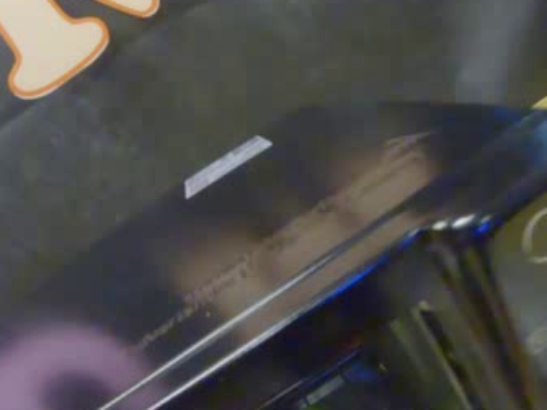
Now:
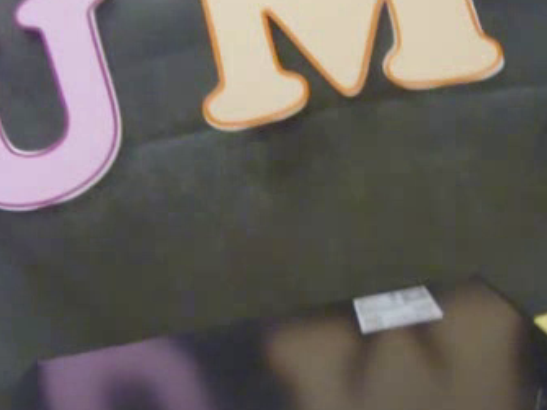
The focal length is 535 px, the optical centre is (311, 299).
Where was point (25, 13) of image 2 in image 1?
out of view
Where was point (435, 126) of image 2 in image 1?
[253, 13]
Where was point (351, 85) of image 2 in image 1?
[148, 6]
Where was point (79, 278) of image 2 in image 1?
out of view
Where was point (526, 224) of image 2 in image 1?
[395, 79]
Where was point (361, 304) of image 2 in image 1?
[192, 179]
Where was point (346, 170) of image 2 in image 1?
[181, 90]
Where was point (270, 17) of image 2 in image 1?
out of view
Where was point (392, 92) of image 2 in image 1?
out of view
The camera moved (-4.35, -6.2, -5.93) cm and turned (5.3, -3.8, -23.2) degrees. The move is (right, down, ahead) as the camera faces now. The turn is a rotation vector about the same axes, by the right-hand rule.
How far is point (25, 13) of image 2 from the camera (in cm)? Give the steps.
Match in image 1: out of view, so can't triangulate
Depth: about 48.9 cm
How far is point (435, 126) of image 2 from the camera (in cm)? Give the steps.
Match in image 1: (253, 13)
Lens distortion: too large to triangulate
Depth: about 58.5 cm
